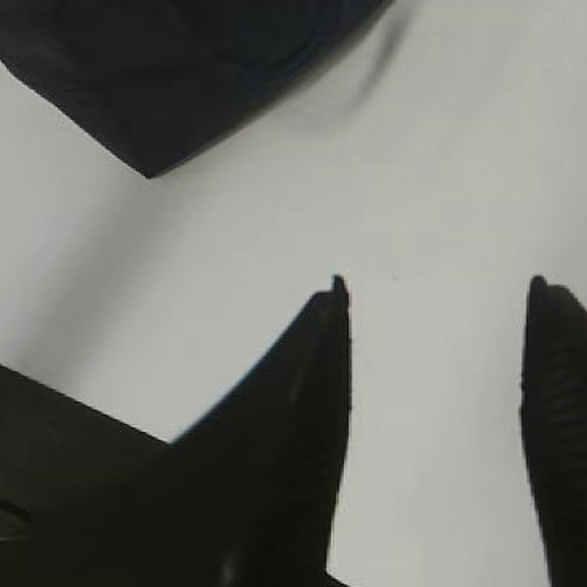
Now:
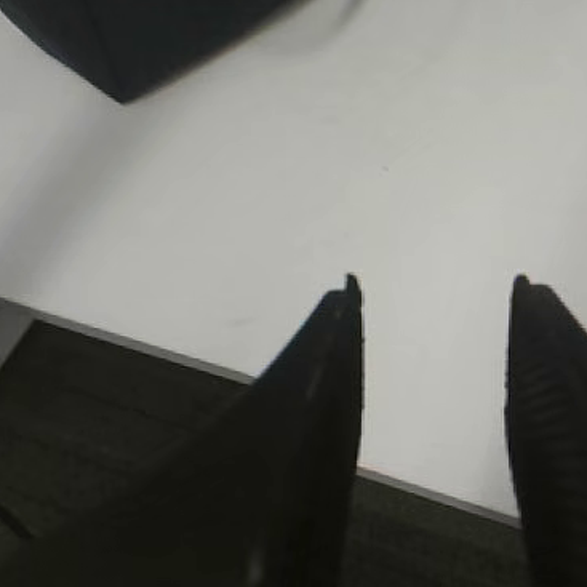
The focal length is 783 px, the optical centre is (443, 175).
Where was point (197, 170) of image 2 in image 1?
[220, 260]
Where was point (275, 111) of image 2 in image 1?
[296, 196]
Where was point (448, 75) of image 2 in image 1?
[465, 168]
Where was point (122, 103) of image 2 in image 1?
[149, 177]
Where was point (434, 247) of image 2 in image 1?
[436, 365]
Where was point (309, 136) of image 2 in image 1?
[327, 229]
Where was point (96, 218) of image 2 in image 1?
[128, 306]
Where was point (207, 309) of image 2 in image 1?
hidden
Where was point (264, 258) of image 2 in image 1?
hidden
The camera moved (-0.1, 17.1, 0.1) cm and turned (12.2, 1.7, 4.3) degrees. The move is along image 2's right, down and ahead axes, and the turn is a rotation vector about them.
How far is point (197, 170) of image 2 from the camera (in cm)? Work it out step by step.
In image 1: (220, 260)
Lens distortion: small
Without the rotation = (220, 260) rotated by (-12.2, -1.7, -4.3) degrees = (197, 456)
Shift in y = 456 − 170 = 286 px
Pixels from centre = 456 − 175 = 281 px
Depth = (focal length × move down − pixels from centre × move ahead) ÷ shift = (783 × 17.1 − 281 × 0.1) ÷ 286 = (13389.3 − 28.1) ÷ 286 = 13361.2 ÷ 286 = 46.7 cm
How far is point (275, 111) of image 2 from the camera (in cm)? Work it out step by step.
In image 1: (296, 196)
Lens distortion: small
Without the rotation = (296, 196) rotated by (-12.2, -1.7, -4.3) degrees = (275, 379)
Shift in y = 379 − 111 = 268 px
Pixels from centre = 379 − 175 = 204 px
Depth = (focal length × move down − pixels from centre × move ahead) ÷ shift = (783 × 17.1 − 204 × 0.1) ÷ 268 = (13389.3 − 20.4) ÷ 268 = 13368.9 ÷ 268 = 49.9 cm
